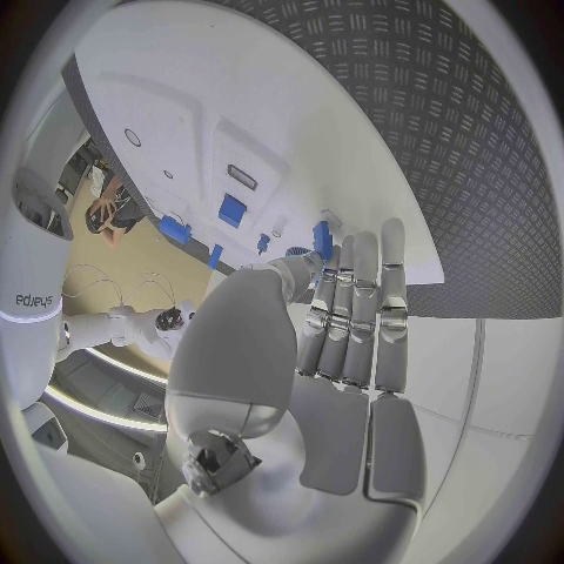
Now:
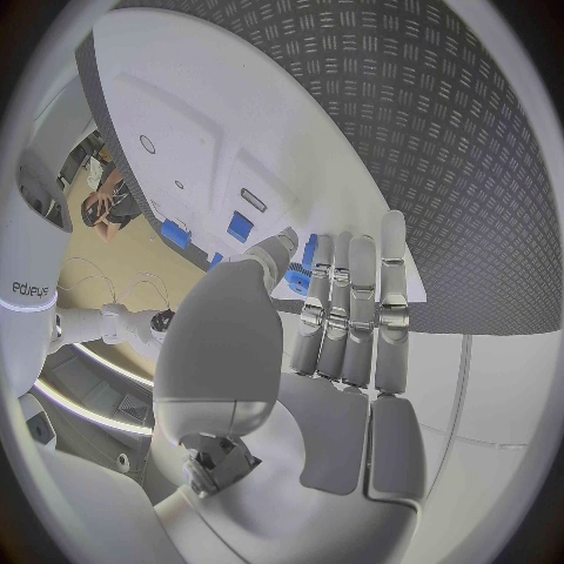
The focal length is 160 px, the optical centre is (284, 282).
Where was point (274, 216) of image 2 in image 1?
[266, 194]
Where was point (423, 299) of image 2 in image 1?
[440, 280]
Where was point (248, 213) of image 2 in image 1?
[239, 193]
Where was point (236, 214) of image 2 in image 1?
[227, 196]
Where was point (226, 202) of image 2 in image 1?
[215, 185]
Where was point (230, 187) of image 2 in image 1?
[216, 166]
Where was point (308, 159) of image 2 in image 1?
[297, 117]
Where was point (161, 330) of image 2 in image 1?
[166, 329]
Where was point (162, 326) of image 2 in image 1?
[167, 324]
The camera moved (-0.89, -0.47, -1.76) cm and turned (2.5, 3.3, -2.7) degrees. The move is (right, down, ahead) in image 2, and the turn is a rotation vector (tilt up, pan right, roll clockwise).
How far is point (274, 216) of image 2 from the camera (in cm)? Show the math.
Match in image 1: (266, 194)
Lens distortion: too large to triangulate
Depth ≈ 13.2 cm
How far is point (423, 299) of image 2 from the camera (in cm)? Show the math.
Match in image 1: (440, 280)
Lens distortion: too large to triangulate
Depth ≈ 14.0 cm
